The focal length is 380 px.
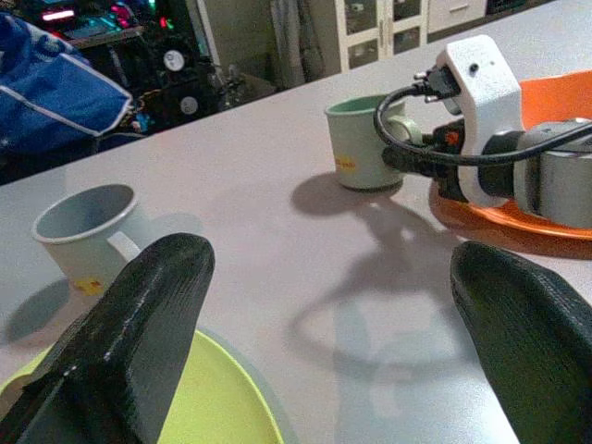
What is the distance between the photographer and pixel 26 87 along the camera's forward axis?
62.3cm

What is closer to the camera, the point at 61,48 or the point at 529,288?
the point at 529,288

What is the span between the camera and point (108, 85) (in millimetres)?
702

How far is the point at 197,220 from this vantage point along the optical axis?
390 millimetres

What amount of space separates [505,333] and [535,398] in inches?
0.49

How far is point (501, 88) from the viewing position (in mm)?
239

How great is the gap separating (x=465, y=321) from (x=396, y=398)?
13.3 cm

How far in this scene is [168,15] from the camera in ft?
3.373

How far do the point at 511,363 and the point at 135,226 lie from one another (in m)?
0.272

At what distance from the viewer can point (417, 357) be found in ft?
0.736

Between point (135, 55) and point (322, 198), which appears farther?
point (135, 55)

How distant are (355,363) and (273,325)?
0.211 feet

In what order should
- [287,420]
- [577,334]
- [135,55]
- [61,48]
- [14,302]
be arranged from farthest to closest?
[135,55] > [61,48] > [14,302] > [287,420] > [577,334]

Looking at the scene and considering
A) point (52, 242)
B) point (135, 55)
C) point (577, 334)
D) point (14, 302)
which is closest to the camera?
point (577, 334)

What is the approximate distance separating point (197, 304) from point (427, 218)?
276mm

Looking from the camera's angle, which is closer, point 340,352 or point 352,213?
point 340,352

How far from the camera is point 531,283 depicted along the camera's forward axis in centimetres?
7.1

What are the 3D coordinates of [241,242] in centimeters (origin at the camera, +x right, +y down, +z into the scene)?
(-5.4, 1.9, 34.6)

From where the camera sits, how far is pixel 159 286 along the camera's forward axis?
2.79 inches

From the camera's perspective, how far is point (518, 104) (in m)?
0.246

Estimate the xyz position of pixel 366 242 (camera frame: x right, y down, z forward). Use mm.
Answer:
(56, 17, 318)

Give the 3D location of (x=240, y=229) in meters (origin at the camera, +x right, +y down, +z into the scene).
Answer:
(-0.057, 0.007, 0.363)

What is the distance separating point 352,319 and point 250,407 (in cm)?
8.8
